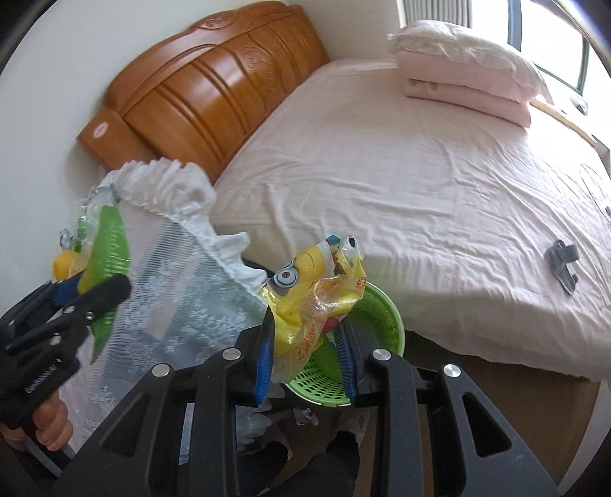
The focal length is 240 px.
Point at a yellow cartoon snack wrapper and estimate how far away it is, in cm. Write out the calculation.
Position in the image: (317, 289)
Endpoints: (274, 276), (334, 326)
Span in pixels = √((334 - 274)² + (326 - 276)²) = 78 px
Real span ≈ 3.6 cm
Distance from the camera = focal length × real span / span in pixels = 240 × 3.6 / 78 = 11.1 cm
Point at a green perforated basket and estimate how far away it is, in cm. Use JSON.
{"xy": [319, 384], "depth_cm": 50.8}
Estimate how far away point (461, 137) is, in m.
0.642
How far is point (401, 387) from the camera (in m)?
0.062
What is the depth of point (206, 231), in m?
0.353
